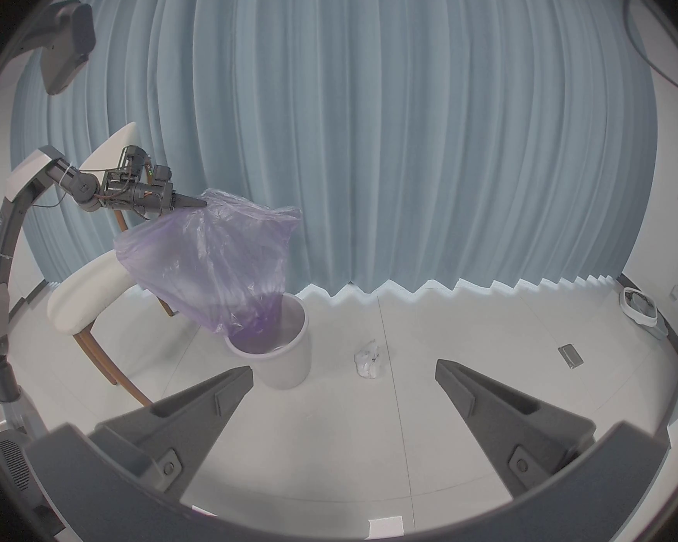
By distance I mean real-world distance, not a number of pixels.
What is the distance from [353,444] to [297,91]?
3.414 ft

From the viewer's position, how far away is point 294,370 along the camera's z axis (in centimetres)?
50.4

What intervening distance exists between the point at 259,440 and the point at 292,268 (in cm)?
63.1

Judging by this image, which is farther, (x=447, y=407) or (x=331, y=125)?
(x=331, y=125)

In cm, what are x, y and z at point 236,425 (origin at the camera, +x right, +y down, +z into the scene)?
(-29.3, 43.5, 44.0)

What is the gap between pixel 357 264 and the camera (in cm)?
84.2

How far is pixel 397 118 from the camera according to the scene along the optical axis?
541 mm

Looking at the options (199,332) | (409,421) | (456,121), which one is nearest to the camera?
(409,421)

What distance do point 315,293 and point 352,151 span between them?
623 mm

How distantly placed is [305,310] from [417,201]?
0.540 meters

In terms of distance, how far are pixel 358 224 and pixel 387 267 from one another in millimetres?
247

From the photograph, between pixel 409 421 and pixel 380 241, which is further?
pixel 380 241

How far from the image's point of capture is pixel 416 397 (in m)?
0.508

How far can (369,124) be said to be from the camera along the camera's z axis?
51.8 centimetres

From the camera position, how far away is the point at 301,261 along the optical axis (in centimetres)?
85.3

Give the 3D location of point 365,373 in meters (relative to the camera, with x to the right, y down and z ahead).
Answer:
(0.081, 0.312, 0.568)

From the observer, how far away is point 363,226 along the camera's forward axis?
0.728 meters

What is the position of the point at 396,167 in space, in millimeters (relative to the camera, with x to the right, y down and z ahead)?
(200, -366, 641)

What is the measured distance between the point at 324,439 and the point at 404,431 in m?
0.214

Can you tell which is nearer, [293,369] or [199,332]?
[293,369]

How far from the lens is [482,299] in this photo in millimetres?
818

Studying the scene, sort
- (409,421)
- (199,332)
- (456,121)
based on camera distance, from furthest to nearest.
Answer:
1. (199,332)
2. (456,121)
3. (409,421)

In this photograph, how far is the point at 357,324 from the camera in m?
0.766
